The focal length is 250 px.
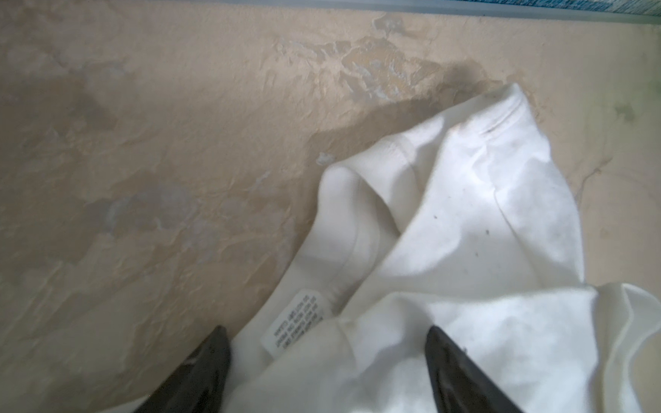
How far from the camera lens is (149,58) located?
0.10 metres

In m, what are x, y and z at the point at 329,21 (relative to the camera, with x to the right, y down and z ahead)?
(0.000, -0.090, 0.127)

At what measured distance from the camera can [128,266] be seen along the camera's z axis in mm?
95

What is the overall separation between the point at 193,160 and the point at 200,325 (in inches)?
2.41

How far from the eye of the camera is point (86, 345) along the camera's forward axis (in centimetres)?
9.0

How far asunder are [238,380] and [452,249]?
0.10 meters

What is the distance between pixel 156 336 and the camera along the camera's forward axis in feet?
0.32

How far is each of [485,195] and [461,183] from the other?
15mm

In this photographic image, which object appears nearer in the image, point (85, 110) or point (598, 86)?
point (85, 110)

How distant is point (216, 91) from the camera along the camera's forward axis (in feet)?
0.35

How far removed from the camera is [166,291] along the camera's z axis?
0.321ft

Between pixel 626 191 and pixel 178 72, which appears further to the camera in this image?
pixel 626 191

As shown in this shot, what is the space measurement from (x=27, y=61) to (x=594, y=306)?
0.814 feet

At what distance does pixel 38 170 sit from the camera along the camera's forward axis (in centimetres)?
8.9

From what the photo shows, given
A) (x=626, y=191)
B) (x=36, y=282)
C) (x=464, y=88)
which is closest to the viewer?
(x=36, y=282)

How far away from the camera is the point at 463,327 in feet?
0.32

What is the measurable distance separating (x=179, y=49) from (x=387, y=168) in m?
0.10

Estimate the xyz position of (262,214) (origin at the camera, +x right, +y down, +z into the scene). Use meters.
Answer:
(-0.030, 0.003, 0.110)

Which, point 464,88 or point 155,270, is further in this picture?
point 464,88

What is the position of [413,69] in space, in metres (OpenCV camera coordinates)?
(0.046, -0.072, 0.139)

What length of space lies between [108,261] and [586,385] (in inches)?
7.77

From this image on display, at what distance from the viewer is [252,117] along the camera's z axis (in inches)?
4.41

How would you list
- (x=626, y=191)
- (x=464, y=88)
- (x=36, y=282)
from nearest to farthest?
(x=36, y=282) < (x=464, y=88) < (x=626, y=191)
